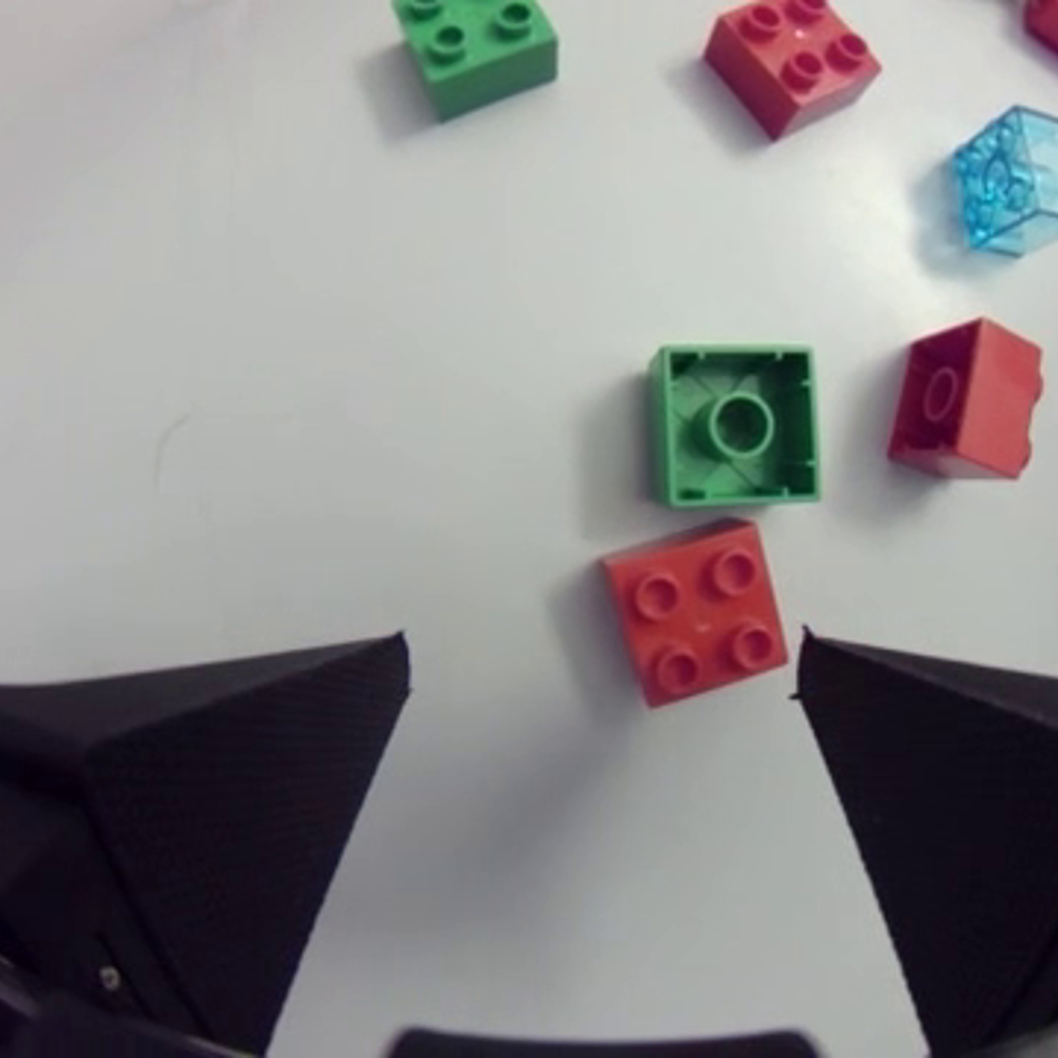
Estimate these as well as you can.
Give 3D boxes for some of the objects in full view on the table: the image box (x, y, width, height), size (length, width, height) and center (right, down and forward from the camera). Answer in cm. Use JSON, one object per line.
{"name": "red toy brick", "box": [888, 320, 155, 159], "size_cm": [3.4, 2.3, 3.1], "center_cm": [9.8, -2.6, 12.8]}
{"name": "green toy brick", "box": [649, 347, 171, 161], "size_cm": [3.5, 3.2, 2.5], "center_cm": [4.2, -2.1, 13.4]}

